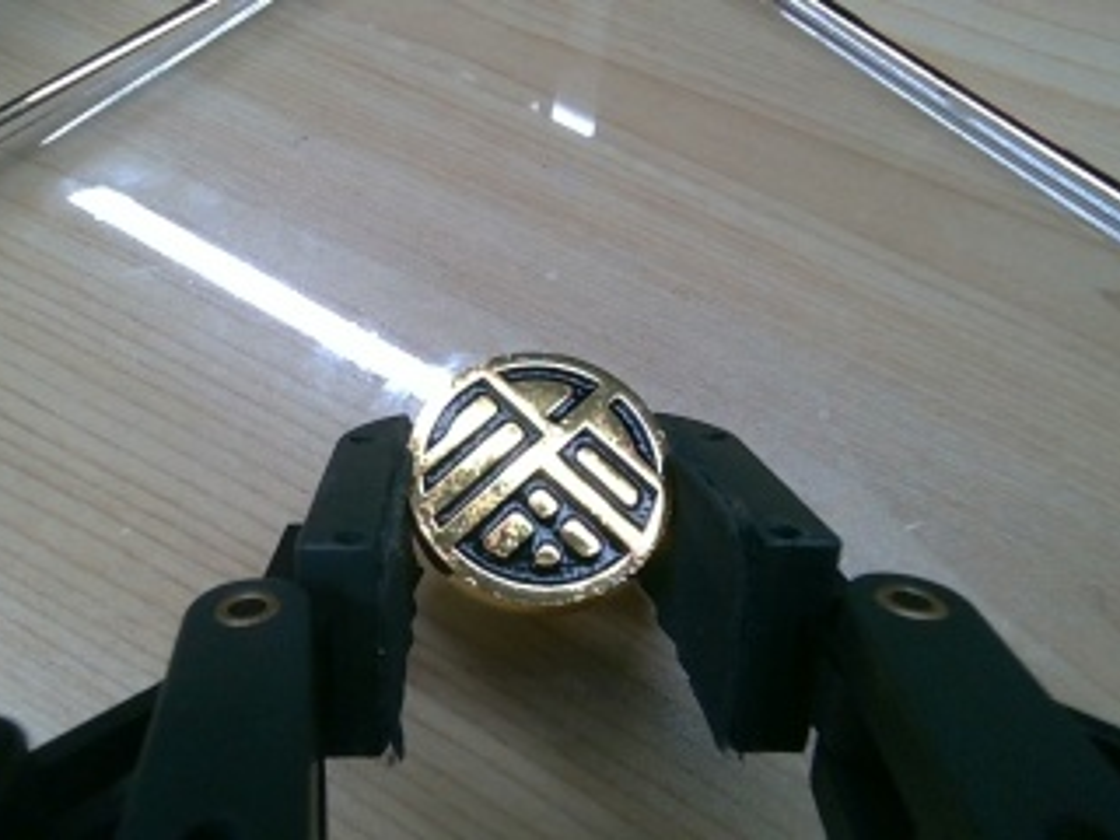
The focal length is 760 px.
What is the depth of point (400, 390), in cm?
12.9
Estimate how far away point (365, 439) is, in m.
0.095
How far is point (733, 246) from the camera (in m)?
0.140
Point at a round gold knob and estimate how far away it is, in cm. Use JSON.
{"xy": [533, 446], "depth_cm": 9.2}
